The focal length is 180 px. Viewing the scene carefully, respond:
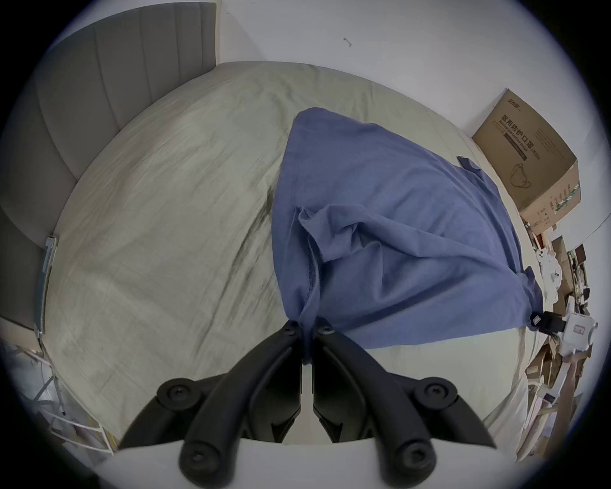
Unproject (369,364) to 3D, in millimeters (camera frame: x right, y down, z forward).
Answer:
(26, 48, 61)

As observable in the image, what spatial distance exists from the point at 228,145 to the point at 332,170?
145 mm

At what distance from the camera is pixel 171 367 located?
0.327ft

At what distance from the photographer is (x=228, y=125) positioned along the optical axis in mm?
230

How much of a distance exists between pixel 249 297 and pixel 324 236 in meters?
0.084

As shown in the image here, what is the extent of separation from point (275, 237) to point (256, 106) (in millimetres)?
283

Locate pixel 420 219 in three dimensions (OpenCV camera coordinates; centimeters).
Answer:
(15.3, -3.4, 20.9)

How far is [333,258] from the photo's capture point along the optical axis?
0.160m

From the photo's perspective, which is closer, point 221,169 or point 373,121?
point 221,169

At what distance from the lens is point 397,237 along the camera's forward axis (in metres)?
0.181

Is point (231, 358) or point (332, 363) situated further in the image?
point (231, 358)

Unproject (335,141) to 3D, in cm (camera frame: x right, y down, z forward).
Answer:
(4.5, -15.9, 24.5)

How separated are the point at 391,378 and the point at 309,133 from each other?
0.294 m

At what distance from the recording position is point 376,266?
164mm

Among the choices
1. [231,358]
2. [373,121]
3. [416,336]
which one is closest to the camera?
[231,358]

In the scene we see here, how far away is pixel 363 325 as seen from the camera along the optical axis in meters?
0.146

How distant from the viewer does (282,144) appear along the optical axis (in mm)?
223

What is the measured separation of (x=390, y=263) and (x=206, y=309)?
180 millimetres

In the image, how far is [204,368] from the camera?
10.7cm

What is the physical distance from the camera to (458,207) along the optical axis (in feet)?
0.761

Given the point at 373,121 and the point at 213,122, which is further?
the point at 373,121

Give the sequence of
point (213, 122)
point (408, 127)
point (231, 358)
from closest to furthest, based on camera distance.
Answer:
point (231, 358) → point (213, 122) → point (408, 127)

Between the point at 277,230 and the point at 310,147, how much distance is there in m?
0.143
